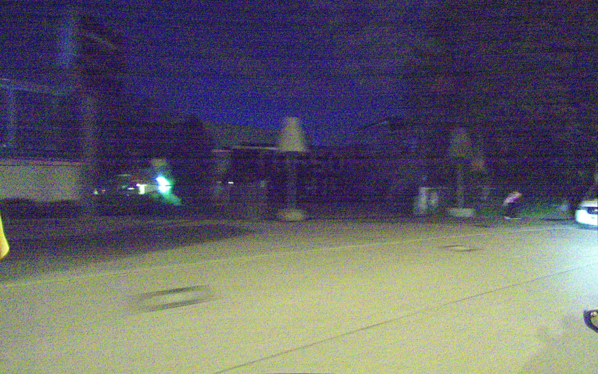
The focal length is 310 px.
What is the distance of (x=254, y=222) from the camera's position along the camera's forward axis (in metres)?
14.0

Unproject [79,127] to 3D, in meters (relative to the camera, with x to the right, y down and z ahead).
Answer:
(-12.49, -3.33, 17.25)

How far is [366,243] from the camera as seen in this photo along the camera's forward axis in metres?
8.48

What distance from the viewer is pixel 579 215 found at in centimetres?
1429

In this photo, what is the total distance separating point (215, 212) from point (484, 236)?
15.3m

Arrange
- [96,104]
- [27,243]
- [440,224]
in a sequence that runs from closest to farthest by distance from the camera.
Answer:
1. [27,243]
2. [440,224]
3. [96,104]

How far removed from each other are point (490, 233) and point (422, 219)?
4.68 m

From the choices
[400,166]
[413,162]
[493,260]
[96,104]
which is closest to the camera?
[493,260]

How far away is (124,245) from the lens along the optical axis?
27.5 feet

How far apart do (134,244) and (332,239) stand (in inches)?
217

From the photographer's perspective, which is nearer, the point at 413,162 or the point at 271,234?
the point at 271,234

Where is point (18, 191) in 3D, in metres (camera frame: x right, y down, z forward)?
(-14.14, 0.13, 15.35)

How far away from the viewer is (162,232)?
35.0 ft

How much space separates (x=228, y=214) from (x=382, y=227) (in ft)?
32.5

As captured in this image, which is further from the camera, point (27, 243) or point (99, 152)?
point (99, 152)

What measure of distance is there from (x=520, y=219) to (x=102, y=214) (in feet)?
70.5

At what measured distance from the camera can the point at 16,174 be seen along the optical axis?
50.2 feet

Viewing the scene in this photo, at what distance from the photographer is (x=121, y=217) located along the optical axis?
1550 centimetres

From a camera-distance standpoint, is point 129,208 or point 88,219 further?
point 129,208

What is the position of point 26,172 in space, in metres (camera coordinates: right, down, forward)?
(-13.89, -0.82, 15.50)

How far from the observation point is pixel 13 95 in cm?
4409

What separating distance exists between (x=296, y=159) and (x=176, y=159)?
779 inches

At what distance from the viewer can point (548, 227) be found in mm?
13759
